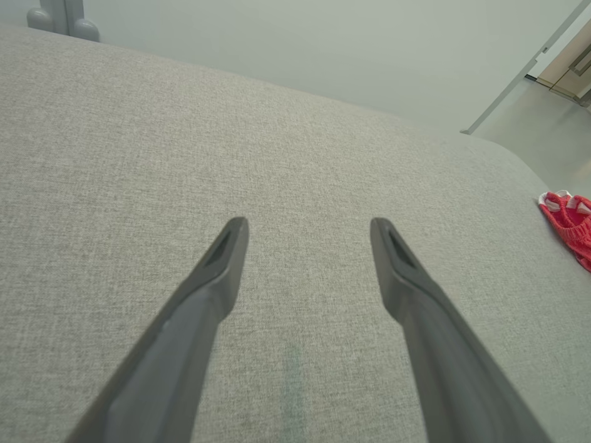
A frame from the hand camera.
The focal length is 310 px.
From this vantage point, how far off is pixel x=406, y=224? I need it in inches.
10.3 in

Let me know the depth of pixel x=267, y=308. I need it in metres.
0.174 m

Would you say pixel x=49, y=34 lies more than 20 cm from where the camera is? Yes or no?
Yes

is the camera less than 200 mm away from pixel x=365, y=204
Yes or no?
No

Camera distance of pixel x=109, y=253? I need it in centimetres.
16.0 cm

